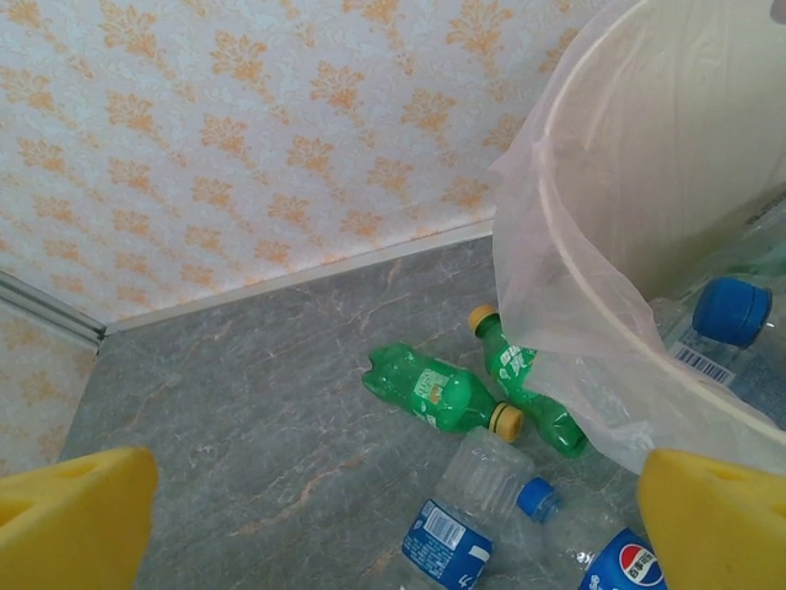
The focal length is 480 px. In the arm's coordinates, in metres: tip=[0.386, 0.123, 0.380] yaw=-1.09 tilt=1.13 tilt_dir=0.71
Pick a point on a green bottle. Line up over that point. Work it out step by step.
Green bottle: at (443, 393)
Spot straight below the gripper: (605, 589)
Offset right in the picture ≈ -0.097 m
Offset up in the picture ≈ 0.151 m
Picture right, in the arm's axes = (cos(yaw), sin(yaw)) = (cos(-1.09), sin(-1.09)) = (0.462, -0.887)
Picture up, in the arm's axes = (-sin(yaw), cos(yaw)) = (0.887, 0.462)
Move = offset right × picture right + offset up × picture up = -0.097 × (0.462, -0.887) + 0.151 × (0.887, 0.462) = (0.089, 0.156) m
Goal = tip + move = (0.386, 0.123) + (0.089, 0.156) = (0.475, 0.279) m
Distance to move = √(0.089² + 0.156²) = 0.180 m
Lined up before the move (within 0.02 m)? 0.180 ≥ 0.02, so no
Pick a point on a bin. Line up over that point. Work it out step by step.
Bin: at (647, 150)
Spot straight below the gripper: (605, 589)
Offset right in the picture ≈ 0.098 m
Offset up in the picture ≈ 0.212 m
Picture right, in the arm's axes = (cos(yaw), sin(yaw)) = (cos(-1.09), sin(-1.09)) = (0.462, -0.887)
Picture up, in the arm's axes = (-sin(yaw), cos(yaw)) = (0.887, 0.462)
Move = offset right × picture right + offset up × picture up = 0.098 × (0.462, -0.887) + 0.212 × (0.887, 0.462) = (0.233, 0.011) m
Goal = tip + move = (0.386, 0.123) + (0.233, 0.011) = (0.619, 0.134) m
Distance to move = √(0.233² + 0.011²) = 0.233 m
Lined up before the move (within 0.02 m)? 0.233 ≥ 0.02, so no
